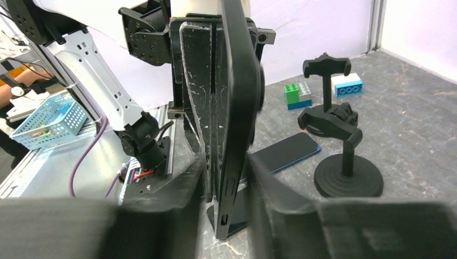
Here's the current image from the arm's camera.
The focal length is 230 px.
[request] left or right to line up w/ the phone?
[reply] Right.
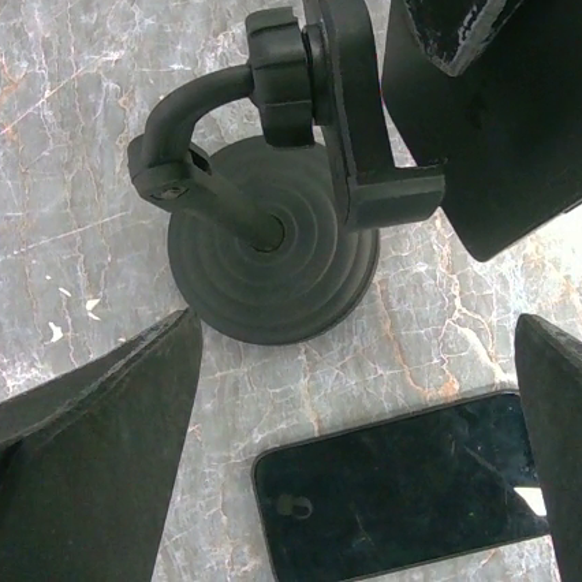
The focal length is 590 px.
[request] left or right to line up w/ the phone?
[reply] Right.
